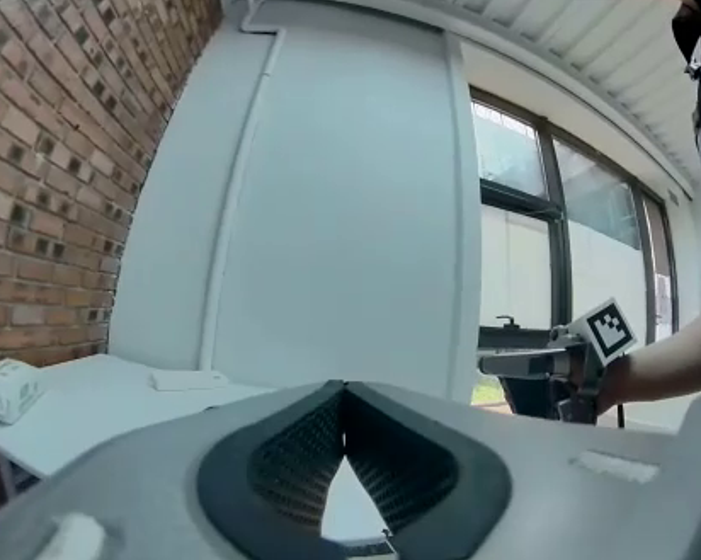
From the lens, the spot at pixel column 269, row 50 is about 0.928 metres away.
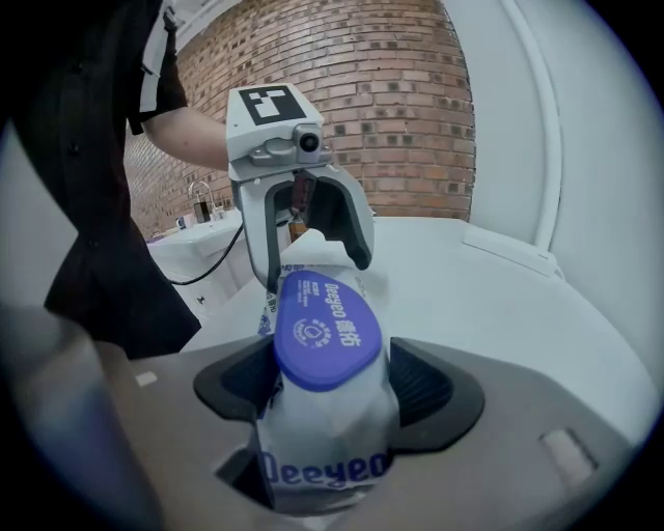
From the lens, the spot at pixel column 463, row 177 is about 0.505 metres away.
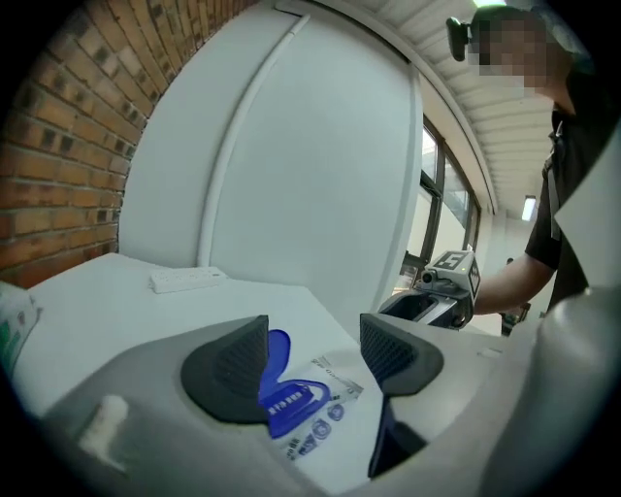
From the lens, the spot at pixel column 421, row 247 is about 1.445 metres away.
